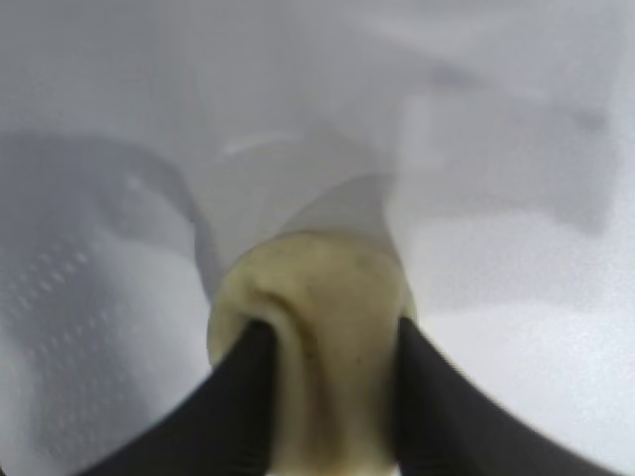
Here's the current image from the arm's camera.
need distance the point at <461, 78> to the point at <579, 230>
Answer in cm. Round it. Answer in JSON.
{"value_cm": 5}
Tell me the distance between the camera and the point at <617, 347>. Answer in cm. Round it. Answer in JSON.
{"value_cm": 14}
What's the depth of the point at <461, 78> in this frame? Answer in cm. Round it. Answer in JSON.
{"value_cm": 12}
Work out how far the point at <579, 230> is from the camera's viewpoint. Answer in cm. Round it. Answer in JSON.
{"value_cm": 13}
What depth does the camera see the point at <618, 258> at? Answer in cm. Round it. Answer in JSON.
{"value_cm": 13}
